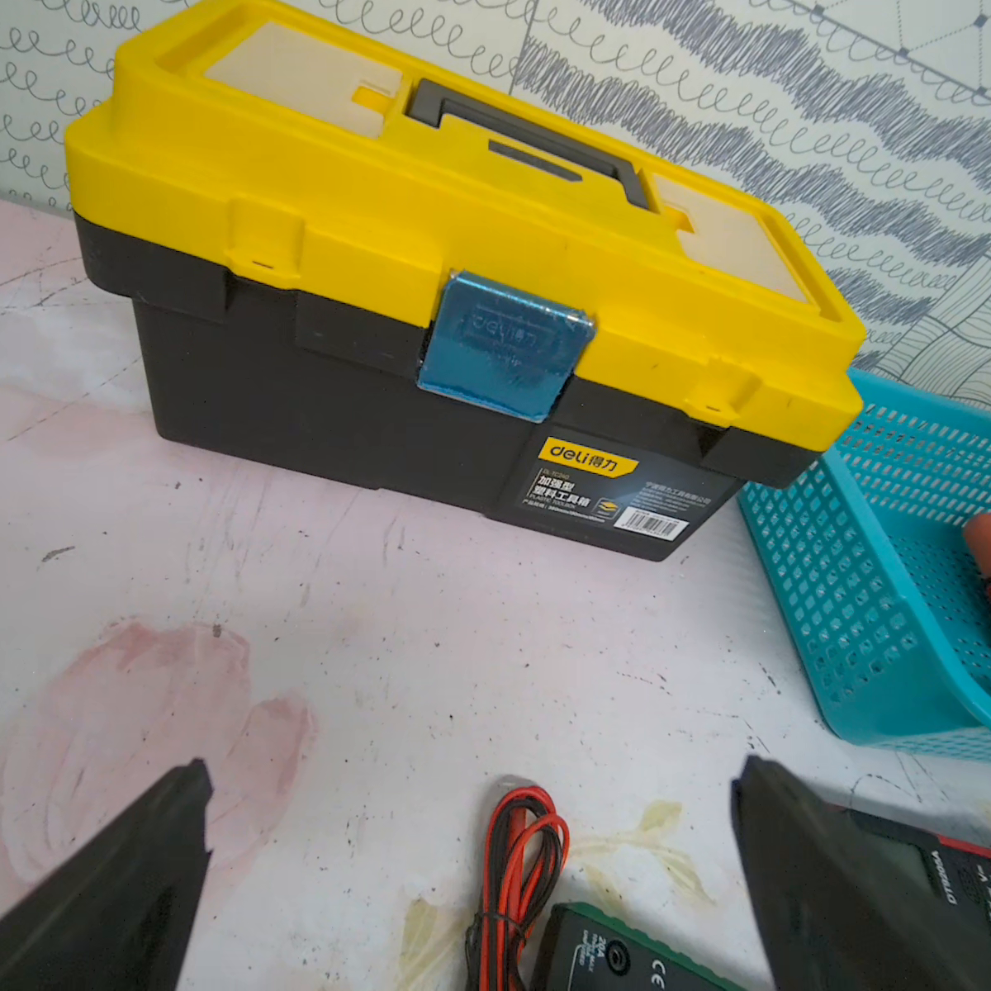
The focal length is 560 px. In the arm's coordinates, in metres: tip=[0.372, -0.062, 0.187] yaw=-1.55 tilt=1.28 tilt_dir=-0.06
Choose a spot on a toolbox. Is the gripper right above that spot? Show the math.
Toolbox: at (449, 304)
Spot straight below the gripper: (351, 956)
Error right in the image: about -0.008 m, ignoring height (the point only appears right of the landing spot because of the viewpoint)
Error up in the image: about 0.177 m
Image right, in the arm's axes = (cos(yaw), sin(yaw)) = (cos(-1.55), sin(-1.55)) = (0.021, -1.000)
Image up, in the arm's axes = (-sin(yaw), cos(yaw)) = (1.000, 0.021)
Move = error right * image right + error up * image up = -0.008 * (0.021, -1.000) + 0.177 * (1.000, 0.021) = (0.177, 0.012) m
New position = tip + move = (0.372, -0.062) + (0.177, 0.012) = (0.549, -0.050) m
Length of the move = sqrt(0.177^2 + 0.012^2) = 0.177 m
Lined up (within 0.02 m)? 0.177 >= 0.02, so no
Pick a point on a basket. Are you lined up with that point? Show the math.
Basket: at (923, 683)
Spot straight below the gripper: (351, 956)
Error right in the image: about 0.256 m
Error up in the image: about 0.099 m
Image right, in the arm's axes = (cos(yaw), sin(yaw)) = (cos(-1.55), sin(-1.55)) = (0.021, -1.000)
Image up, in the arm's axes = (-sin(yaw), cos(yaw)) = (1.000, 0.021)
Move = error right * image right + error up * image up = 0.256 * (0.021, -1.000) + 0.099 * (1.000, 0.021) = (0.104, -0.254) m
New position = tip + move = (0.372, -0.062) + (0.104, -0.254) = (0.476, -0.316) m
Length of the move = sqrt(0.104^2 + (-0.254)^2) = 0.274 m
Lined up (within 0.02 m)? 0.274 >= 0.02, so no
